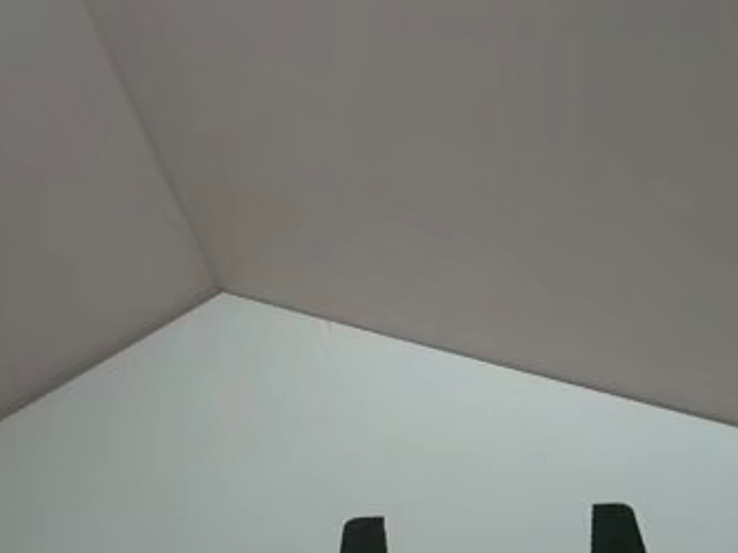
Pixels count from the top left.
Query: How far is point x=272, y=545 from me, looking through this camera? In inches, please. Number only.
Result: 21.5
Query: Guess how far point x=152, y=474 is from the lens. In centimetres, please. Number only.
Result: 66.9
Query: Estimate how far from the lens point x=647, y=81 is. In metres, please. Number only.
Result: 0.421
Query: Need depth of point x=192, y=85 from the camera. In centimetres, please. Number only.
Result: 79.3
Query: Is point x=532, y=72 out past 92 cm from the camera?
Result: no
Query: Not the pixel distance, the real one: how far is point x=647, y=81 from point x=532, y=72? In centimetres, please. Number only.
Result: 7.6
